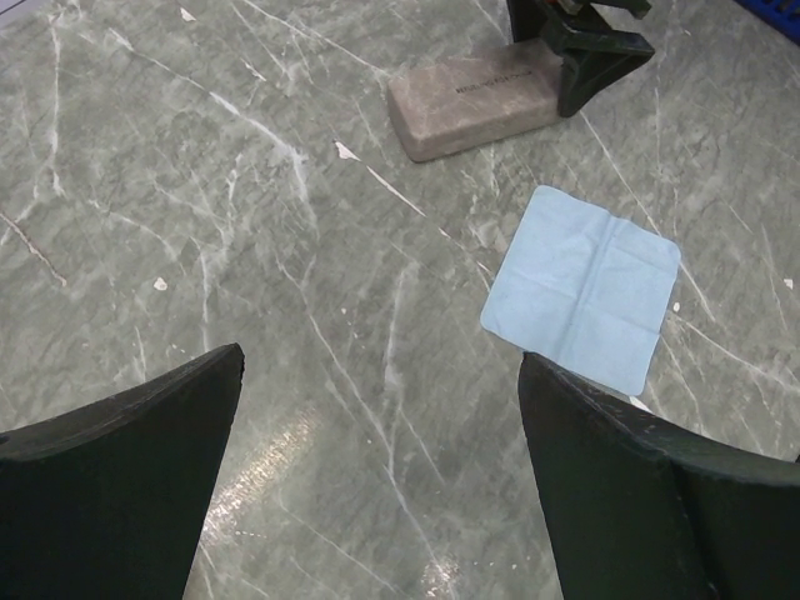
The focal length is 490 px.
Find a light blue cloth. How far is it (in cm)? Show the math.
Pixel: (579, 296)
Endpoints: (506, 254), (662, 323)
Span in the image = sqrt((662 - 506)**2 + (323 - 254)**2) = 171 px
True span ~ 13.4 cm
Depth = focal length * true span / span in the image = 490 * 13.4 / 171 = 38.4 cm
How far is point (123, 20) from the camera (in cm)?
42.2
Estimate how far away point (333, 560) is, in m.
0.313
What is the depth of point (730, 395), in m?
0.370
